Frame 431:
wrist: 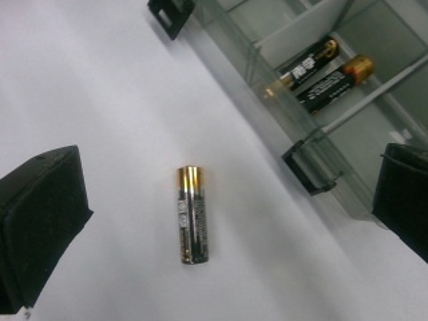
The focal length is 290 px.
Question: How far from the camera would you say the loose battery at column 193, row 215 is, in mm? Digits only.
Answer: 146

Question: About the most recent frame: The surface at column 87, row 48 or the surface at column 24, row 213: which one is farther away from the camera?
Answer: surface at column 87, row 48

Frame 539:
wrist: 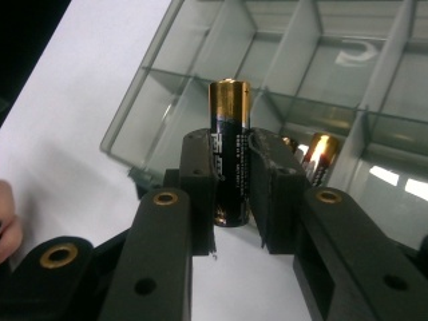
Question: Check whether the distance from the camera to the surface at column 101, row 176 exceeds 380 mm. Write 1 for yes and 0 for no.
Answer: 0

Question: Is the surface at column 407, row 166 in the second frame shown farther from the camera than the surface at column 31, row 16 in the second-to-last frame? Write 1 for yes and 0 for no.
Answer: 0

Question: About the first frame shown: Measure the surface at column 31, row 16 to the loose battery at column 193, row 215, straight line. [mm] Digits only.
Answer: 166

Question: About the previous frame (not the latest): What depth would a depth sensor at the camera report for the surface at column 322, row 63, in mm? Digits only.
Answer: 162

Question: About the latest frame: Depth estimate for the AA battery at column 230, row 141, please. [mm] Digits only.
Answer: 85

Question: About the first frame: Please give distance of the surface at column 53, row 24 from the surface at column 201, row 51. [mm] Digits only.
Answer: 98

